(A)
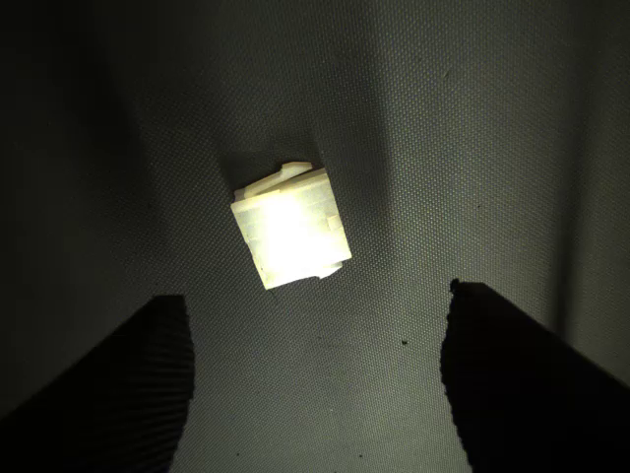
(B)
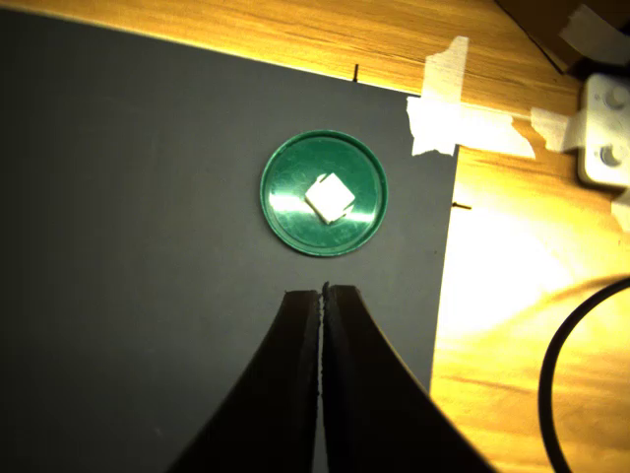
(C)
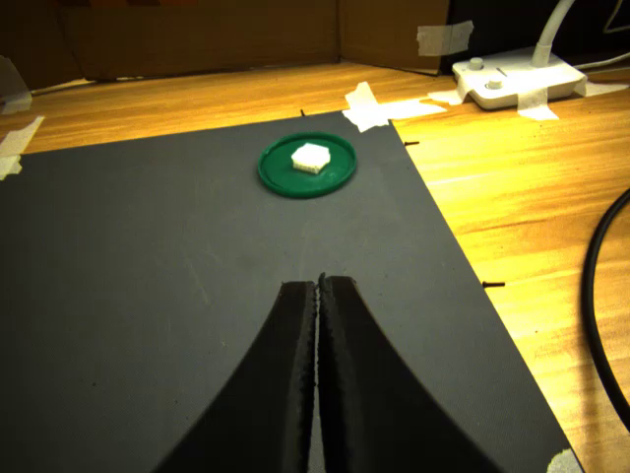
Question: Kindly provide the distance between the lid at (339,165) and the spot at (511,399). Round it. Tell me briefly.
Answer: Roughly 8 inches.

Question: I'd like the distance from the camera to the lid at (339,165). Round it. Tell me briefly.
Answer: The lid at (339,165) sits about 17 inches away.

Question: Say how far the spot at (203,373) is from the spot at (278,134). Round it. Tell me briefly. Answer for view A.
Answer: Close to 3 inches.

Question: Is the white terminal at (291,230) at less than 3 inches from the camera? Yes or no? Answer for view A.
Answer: No

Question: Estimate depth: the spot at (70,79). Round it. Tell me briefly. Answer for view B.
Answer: Maybe 12 inches.

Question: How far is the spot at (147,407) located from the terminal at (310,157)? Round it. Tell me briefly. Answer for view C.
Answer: My estimate is 8 inches.

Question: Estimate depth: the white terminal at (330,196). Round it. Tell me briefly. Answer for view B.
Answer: Roughly 12 inches.

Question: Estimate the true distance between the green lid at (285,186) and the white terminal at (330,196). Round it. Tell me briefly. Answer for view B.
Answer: That's roughly 1 inch.

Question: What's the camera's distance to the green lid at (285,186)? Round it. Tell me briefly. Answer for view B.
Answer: I'd say 12 inches.

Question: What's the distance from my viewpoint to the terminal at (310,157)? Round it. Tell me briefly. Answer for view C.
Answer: It's roughly 17 inches from the lens.

